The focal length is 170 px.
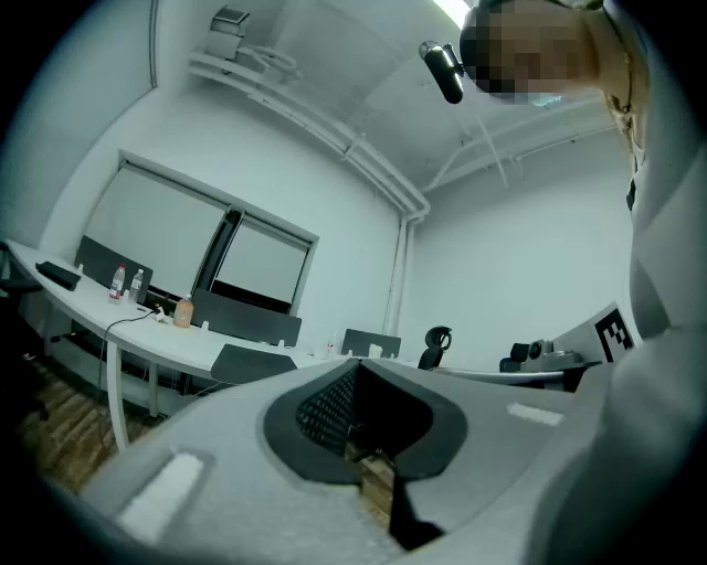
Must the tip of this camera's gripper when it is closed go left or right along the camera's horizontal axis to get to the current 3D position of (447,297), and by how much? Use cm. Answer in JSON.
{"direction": "right", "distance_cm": 104.6}

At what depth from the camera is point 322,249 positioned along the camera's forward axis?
150.4 centimetres

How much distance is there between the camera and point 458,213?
1.960 m

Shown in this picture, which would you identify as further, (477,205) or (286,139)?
(477,205)

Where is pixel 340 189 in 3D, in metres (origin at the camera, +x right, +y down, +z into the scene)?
(-0.162, -1.012, 1.720)

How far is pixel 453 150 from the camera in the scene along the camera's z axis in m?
1.790

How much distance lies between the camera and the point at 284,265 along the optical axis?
4.801 feet

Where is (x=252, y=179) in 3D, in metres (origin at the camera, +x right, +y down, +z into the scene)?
(-0.866, -0.850, 1.150)

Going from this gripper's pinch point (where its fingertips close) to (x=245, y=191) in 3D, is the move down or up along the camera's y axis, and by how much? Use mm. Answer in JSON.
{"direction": "up", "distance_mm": 770}

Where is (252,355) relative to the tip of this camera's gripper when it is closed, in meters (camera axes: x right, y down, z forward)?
(-0.547, 0.346, 0.640)

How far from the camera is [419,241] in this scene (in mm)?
2315

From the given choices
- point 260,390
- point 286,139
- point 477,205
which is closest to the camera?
point 260,390

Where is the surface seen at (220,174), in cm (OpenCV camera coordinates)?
(-107.5, -83.9, 98.2)

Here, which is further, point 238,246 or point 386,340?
point 386,340

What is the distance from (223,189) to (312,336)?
1397 mm

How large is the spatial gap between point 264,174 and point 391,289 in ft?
5.917

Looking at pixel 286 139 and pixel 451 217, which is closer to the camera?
pixel 286 139

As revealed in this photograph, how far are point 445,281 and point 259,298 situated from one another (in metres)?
1.968

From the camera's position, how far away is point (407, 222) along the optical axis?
239.6 cm

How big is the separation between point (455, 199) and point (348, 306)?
2.129 m

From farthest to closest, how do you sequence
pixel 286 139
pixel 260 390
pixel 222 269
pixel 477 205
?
pixel 477 205, pixel 286 139, pixel 222 269, pixel 260 390

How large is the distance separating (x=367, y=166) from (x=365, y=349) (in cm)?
194.5

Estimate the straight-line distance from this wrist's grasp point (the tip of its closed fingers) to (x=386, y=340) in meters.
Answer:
1.729

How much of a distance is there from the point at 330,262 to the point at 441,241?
149.7 cm

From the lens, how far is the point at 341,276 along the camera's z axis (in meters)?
1.604

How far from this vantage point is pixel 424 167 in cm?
217.0

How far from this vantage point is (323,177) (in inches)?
62.72
